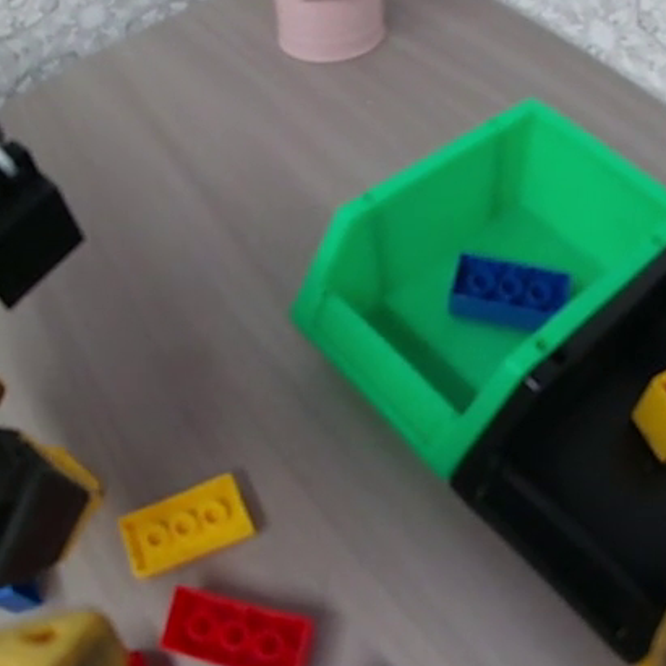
Q: Relative to the small yellow brick at pixel (196, 520), does the gripper go toward or away from it when sliding slightly left in the camera's view?
A: toward
Q: If a marble started at the small yellow brick at pixel (196, 520) and rolled straight toward the right edge of the photo, would it cross the photo's centre line?
A: yes
